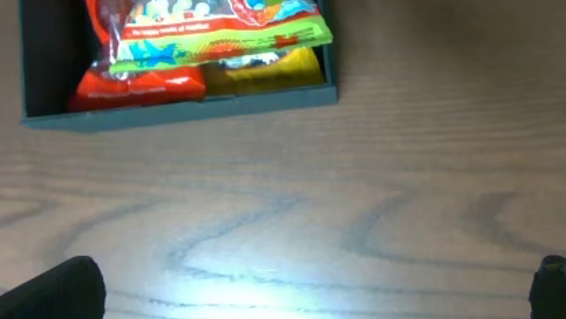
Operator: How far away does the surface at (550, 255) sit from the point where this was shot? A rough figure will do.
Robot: Roughly 32 cm
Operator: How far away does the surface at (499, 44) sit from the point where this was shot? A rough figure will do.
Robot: Roughly 32 cm
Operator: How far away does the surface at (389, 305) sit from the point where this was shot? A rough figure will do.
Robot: Roughly 33 cm
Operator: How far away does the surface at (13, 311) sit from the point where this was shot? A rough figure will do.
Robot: Roughly 7 cm
